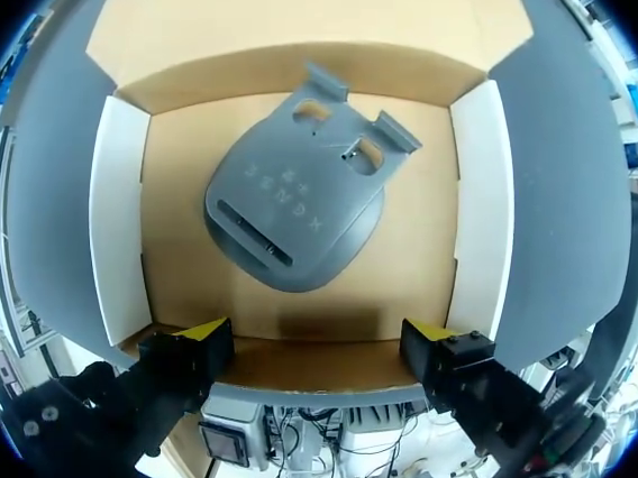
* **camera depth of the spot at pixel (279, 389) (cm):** 9.0
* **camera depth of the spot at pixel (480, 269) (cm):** 10.3
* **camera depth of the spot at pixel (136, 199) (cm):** 11.8
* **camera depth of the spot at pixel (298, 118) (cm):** 10.7
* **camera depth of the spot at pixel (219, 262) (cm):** 12.3
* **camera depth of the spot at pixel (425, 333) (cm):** 8.3
